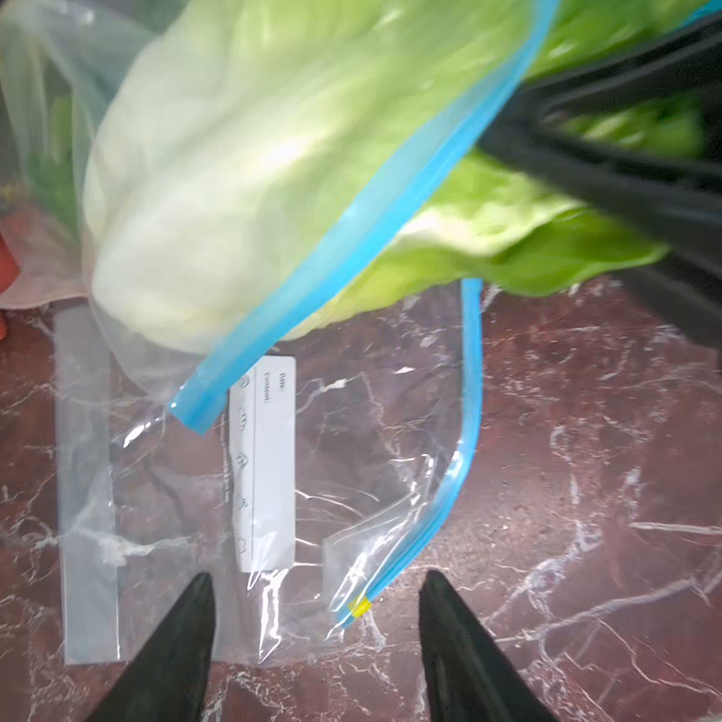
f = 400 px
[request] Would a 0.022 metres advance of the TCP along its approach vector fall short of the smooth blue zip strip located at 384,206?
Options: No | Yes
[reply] Yes
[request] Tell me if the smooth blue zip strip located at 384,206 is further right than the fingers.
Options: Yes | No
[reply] Yes
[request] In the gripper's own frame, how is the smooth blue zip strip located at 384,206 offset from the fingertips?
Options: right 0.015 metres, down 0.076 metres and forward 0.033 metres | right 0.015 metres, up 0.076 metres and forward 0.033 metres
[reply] right 0.015 metres, up 0.076 metres and forward 0.033 metres
